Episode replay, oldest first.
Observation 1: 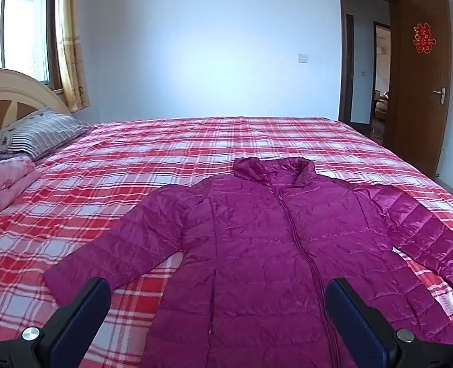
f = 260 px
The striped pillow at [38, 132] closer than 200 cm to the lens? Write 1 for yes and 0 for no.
1

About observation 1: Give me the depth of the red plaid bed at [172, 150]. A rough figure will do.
91 cm

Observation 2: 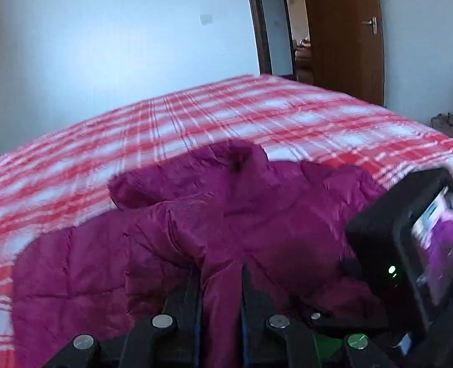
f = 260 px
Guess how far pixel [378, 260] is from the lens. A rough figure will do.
10 cm

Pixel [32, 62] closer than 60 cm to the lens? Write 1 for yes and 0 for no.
0

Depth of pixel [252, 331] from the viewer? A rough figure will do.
7 cm

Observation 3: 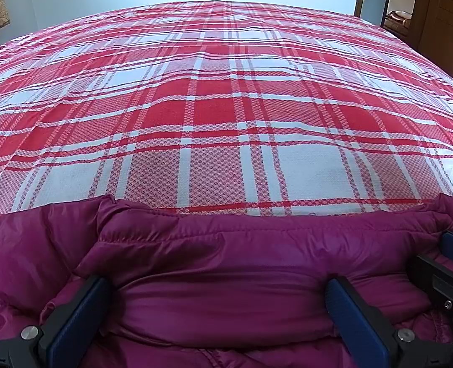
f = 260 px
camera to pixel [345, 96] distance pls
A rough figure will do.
23 cm

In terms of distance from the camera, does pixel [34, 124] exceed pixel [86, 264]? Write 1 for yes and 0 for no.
1

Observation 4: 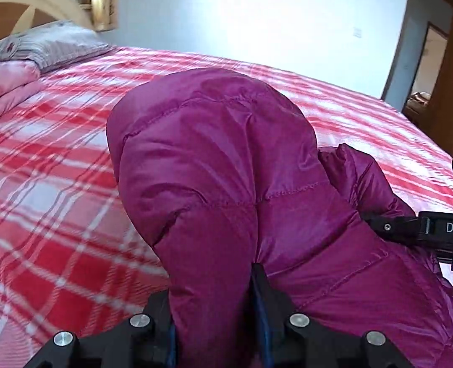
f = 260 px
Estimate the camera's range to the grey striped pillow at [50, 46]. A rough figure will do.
68 cm

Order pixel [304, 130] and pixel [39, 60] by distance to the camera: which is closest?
pixel [304, 130]

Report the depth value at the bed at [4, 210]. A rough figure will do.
19 cm

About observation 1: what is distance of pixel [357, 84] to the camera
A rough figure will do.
270 cm

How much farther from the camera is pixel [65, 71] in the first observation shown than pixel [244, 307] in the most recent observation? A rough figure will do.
138 cm

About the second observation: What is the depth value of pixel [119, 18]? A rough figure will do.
141 cm

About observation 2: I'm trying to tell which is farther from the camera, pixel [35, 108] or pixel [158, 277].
pixel [35, 108]

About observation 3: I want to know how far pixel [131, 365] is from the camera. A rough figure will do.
8 cm

